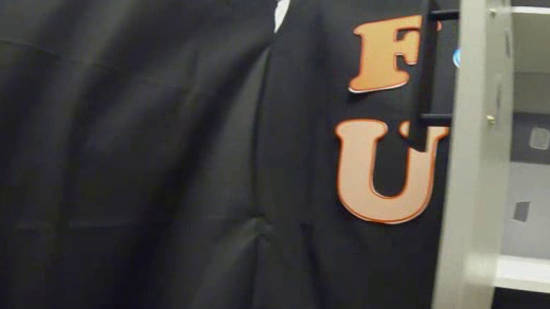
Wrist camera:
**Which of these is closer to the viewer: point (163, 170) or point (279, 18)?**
Point (163, 170)

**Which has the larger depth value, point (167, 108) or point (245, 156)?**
Point (245, 156)

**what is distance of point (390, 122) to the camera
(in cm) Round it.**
101 centimeters

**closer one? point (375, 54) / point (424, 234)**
Point (424, 234)

